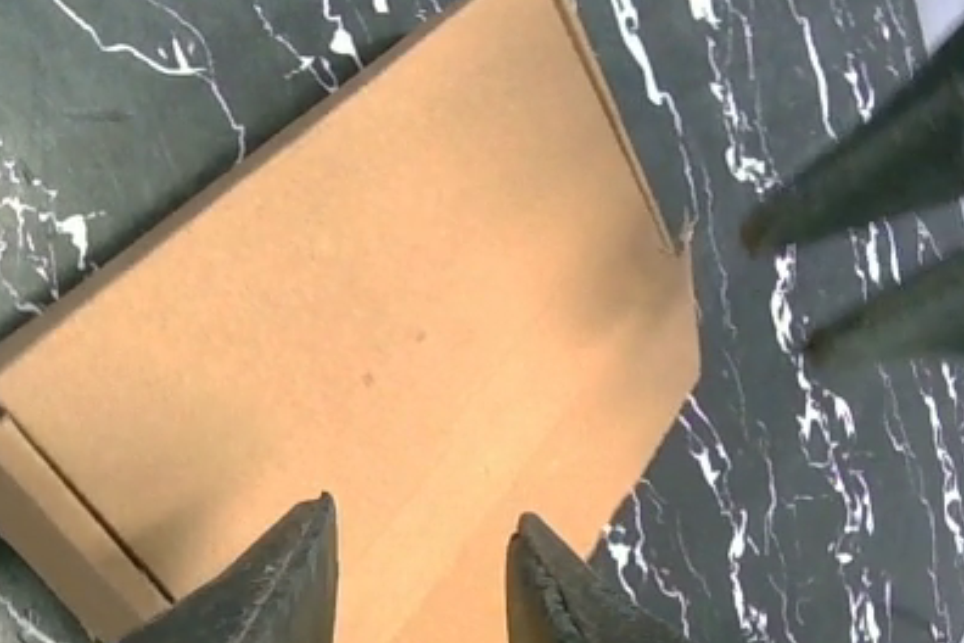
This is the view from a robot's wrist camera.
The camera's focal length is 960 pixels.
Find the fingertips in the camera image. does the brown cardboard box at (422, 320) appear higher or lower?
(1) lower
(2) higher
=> 2
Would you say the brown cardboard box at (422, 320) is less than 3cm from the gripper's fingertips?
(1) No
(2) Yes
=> 1
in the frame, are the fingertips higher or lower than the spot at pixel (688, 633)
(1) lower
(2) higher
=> 2
